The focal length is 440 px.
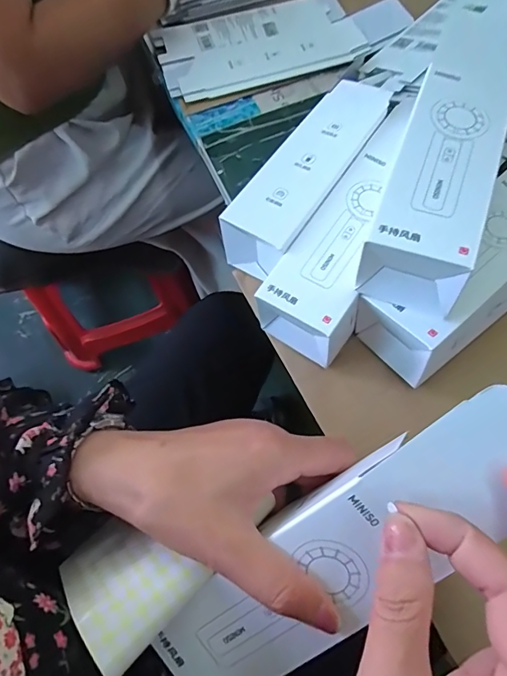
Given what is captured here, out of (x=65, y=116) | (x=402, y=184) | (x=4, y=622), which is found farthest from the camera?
(x=65, y=116)

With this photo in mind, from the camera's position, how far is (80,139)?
627mm

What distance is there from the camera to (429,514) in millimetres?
178

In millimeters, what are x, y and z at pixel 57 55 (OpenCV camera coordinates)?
(-201, -290, 455)

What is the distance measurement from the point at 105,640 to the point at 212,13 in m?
0.635

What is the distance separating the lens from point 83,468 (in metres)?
0.235

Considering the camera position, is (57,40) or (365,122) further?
(57,40)

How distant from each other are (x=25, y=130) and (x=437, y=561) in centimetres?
63.0

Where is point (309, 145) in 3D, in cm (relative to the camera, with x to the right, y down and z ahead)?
(4.6, -16.0, 36.9)

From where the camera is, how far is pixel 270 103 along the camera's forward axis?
0.487 metres

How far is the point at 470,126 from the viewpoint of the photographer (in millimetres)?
299

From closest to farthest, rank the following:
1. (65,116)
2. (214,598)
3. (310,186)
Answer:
1. (214,598)
2. (310,186)
3. (65,116)

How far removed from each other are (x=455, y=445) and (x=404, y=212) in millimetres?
144

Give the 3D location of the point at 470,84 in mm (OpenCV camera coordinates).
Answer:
(156, -182, 318)

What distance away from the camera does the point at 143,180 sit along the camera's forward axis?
0.653 m

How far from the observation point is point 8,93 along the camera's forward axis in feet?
1.552

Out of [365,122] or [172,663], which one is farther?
[365,122]

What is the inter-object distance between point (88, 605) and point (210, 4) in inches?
24.64

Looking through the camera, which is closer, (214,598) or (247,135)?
(214,598)

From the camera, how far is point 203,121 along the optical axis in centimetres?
47.9

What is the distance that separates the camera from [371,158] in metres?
0.366

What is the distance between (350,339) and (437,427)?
0.175 metres

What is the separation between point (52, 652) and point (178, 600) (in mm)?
59
